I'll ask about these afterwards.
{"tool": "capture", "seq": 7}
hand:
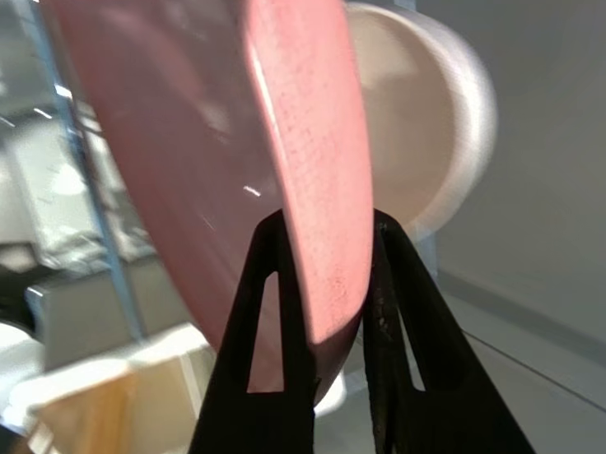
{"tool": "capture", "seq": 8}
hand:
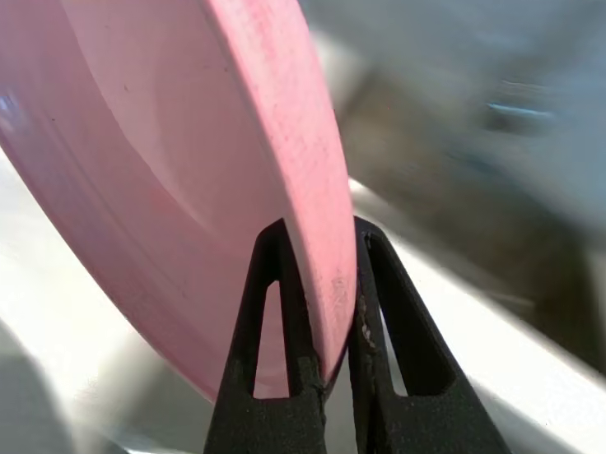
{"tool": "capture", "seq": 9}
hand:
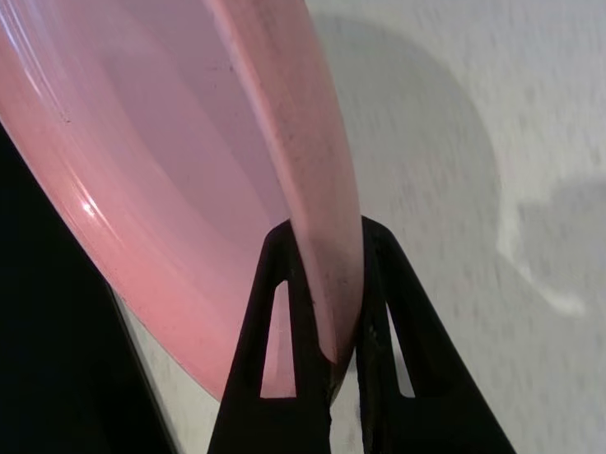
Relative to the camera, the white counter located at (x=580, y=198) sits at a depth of 9.2 inches.
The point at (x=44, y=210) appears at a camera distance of 13.1 inches.
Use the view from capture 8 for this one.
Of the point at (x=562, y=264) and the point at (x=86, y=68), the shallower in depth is the point at (x=86, y=68).
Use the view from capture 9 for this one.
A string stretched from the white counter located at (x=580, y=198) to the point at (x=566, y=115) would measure 1.6 inches.
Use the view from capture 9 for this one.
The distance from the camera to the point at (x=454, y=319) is 9.1 inches.
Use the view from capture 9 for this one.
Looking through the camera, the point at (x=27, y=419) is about 11.0 inches away.
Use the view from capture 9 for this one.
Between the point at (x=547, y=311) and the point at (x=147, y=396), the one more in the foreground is the point at (x=547, y=311).
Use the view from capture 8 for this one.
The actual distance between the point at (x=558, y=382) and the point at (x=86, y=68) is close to 21.1 inches.
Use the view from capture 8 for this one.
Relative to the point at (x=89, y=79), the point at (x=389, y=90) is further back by 31.0 inches.
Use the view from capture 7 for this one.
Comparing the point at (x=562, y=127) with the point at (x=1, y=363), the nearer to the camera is the point at (x=562, y=127).
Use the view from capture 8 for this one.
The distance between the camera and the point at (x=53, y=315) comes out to 12.9 inches.
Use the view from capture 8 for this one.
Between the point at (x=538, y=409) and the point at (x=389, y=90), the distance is 25.0 inches.
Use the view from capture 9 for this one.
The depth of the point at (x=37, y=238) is 12.9 inches.
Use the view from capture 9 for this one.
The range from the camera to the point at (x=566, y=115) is 9.8 inches.
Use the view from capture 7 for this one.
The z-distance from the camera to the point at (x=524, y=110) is 14.9 inches.
